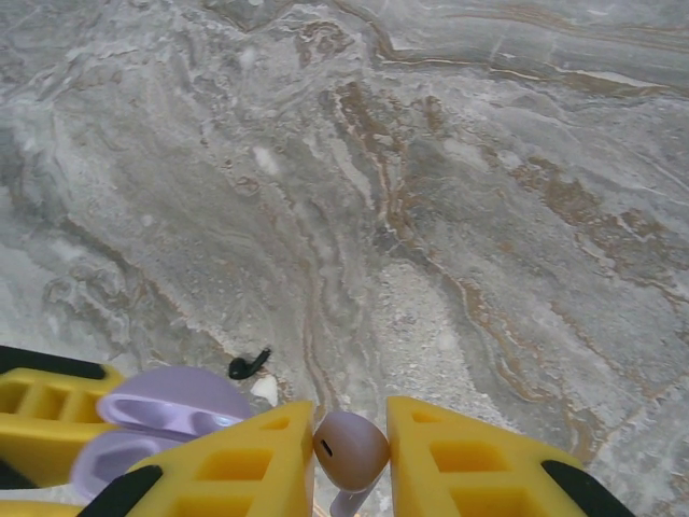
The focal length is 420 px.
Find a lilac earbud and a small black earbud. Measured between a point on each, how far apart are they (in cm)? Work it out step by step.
Lilac earbud: at (351, 449), depth ≈ 8.6 cm
Small black earbud: at (249, 367), depth ≈ 29.6 cm
Difference across the image ≈ 7.9 cm
Depth difference = 29.6 − 8.6 = 21.0 cm
Total distance = √(difference across the image² + depth difference²) = √(7.9² + 21.0²) = 22.4 cm
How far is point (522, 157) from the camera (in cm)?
29.5
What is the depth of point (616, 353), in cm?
24.8
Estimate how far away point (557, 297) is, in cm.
26.5
